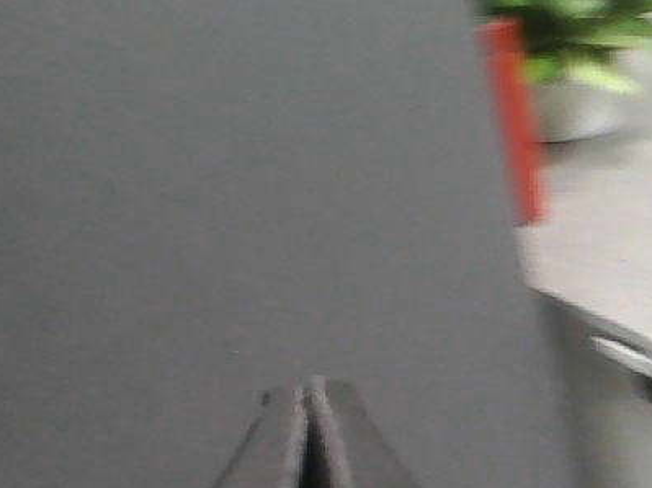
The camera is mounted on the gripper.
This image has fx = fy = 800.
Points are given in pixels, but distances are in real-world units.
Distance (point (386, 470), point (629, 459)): 75.7 cm
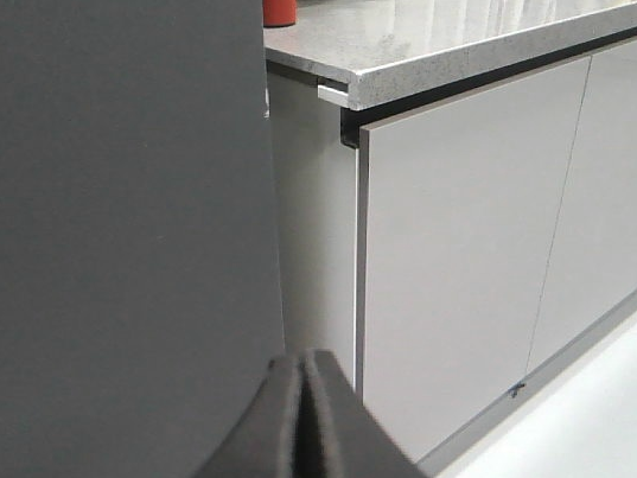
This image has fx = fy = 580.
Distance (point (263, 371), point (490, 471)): 61.6 cm
